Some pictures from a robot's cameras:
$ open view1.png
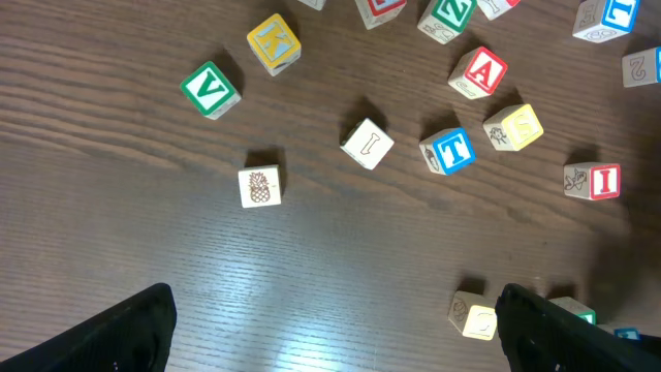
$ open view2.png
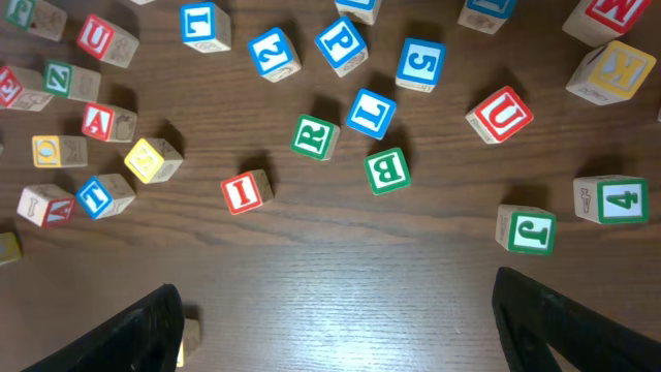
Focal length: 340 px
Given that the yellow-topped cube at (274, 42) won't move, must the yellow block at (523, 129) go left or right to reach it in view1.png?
left

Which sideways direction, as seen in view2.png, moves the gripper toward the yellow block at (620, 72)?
right

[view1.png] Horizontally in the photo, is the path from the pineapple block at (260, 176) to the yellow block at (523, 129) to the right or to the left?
right

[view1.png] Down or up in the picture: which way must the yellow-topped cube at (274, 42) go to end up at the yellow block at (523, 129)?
down

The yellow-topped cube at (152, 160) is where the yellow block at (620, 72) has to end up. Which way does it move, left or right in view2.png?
left

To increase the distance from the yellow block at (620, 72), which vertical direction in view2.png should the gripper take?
down

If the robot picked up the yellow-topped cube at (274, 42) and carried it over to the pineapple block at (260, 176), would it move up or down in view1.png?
down

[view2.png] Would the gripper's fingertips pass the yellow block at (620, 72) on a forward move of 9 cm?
no

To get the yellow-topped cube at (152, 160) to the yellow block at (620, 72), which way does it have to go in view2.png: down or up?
up

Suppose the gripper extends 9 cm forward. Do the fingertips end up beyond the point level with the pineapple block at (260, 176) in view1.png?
no

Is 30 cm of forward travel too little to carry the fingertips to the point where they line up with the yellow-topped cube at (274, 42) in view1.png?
no

